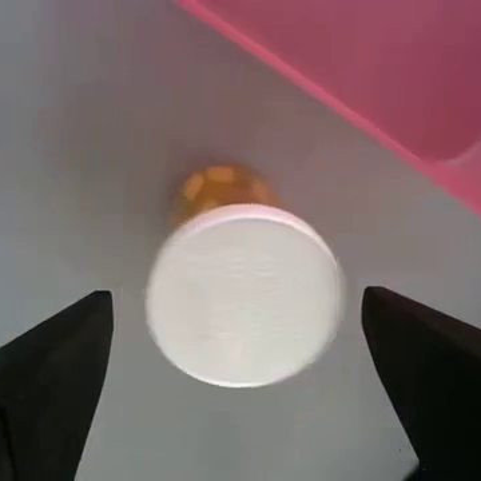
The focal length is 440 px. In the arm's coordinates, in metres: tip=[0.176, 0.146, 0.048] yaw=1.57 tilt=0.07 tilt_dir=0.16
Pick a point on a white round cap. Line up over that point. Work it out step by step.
White round cap: pixel (245, 293)
Going straight down, the gripper lands at: (248, 311)
Error right in the picture ≈ -0.002 m
Error up in the picture ≈ 0.013 m
Picture right, in the arm's axes = (cos(yaw), sin(yaw)) = (cos(1.57), sin(1.57)) = (0.001, 1.000)
Picture up, in the arm's axes = (-sin(yaw), cos(yaw)) = (-1.000, 0.001)
Move = error right · picture right + error up · picture up = -0.002 · (0.001, 1.000) + 0.013 · (-1.000, 0.001) = (-0.013, -0.002) m
Target = tip + move = (0.176, 0.146) + (-0.013, -0.002) = (0.163, 0.144) m
Length of the move = √((-0.013)² + (-0.002)²) = 0.013 m
Lined up already (within 0.02 m)? 0.013 < 0.02, so yes
